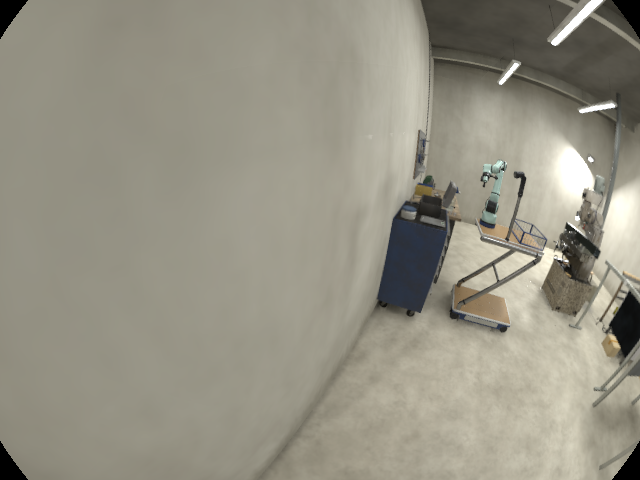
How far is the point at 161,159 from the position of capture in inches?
8.85

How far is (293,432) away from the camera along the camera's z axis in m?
1.034

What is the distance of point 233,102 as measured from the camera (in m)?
0.291

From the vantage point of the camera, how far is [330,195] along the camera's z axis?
672 mm

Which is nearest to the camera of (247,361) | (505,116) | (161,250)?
(161,250)

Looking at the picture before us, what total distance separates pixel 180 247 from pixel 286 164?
27.1 centimetres

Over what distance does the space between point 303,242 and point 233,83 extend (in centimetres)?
41.8

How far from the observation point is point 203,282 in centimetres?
33.7

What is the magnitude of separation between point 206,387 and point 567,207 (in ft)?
22.196

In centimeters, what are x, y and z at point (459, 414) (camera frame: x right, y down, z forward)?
(100.9, 126.2, 108.1)

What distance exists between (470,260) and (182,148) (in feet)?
12.721

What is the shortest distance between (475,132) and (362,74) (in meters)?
4.905

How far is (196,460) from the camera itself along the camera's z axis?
13.61 inches

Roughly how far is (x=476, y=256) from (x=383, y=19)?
3.688 metres

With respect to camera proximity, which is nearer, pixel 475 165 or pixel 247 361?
pixel 247 361

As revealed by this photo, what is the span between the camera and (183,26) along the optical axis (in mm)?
163

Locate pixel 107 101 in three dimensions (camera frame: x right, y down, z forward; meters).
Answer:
(-0.229, -0.149, 0.135)

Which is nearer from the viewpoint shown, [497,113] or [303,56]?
[303,56]

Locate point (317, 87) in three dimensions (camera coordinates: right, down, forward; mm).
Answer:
(-6, -366, 462)

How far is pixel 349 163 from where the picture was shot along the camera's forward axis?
0.738 metres

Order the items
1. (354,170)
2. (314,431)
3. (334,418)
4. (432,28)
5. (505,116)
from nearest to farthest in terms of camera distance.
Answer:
1. (354,170)
2. (314,431)
3. (334,418)
4. (432,28)
5. (505,116)

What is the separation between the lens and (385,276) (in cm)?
199.6
